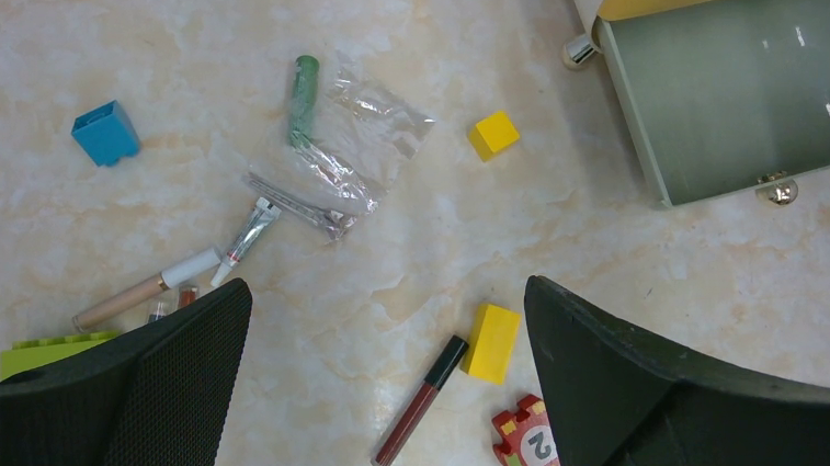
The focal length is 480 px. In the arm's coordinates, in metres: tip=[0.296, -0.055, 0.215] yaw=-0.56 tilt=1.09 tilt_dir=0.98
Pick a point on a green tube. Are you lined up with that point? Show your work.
Green tube: at (306, 63)
Where the gripper would land if it went straight down: (369, 314)
Gap right in the picture ≈ -0.051 m
Gap up in the picture ≈ 0.183 m
Picture right, in the arm's axes = (cos(yaw), sin(yaw)) = (cos(-0.56), sin(-0.56)) = (0.847, -0.531)
Picture up, in the arm's axes = (-sin(yaw), cos(yaw)) = (0.531, 0.847)
Move = gap right × picture right + gap up × picture up = -0.051 × (0.847, -0.531) + 0.183 × (0.531, 0.847) = (0.054, 0.182) m
New position = tip + move = (0.296, -0.055) + (0.054, 0.182) = (0.350, 0.127) m
Length of the move = √(0.054² + 0.182²) = 0.190 m
Lined up (within 0.02 m)? 0.190 ≥ 0.02, so no
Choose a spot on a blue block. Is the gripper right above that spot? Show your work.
Blue block: at (103, 131)
Where the gripper would land if it went straight down: (369, 314)
Gap right in the picture ≈ -0.186 m
Gap up in the picture ≈ 0.121 m
Picture right, in the arm's axes = (cos(yaw), sin(yaw)) = (cos(-0.56), sin(-0.56)) = (0.847, -0.531)
Picture up, in the arm's axes = (-sin(yaw), cos(yaw)) = (0.531, 0.847)
Move = gap right × picture right + gap up × picture up = -0.186 × (0.847, -0.531) + 0.121 × (0.531, 0.847) = (-0.093, 0.201) m
New position = tip + move = (0.296, -0.055) + (-0.093, 0.201) = (0.203, 0.146) m
Length of the move = √((-0.093)² + 0.201²) = 0.221 m
Lined up (within 0.02 m)? 0.221 ≥ 0.02, so no
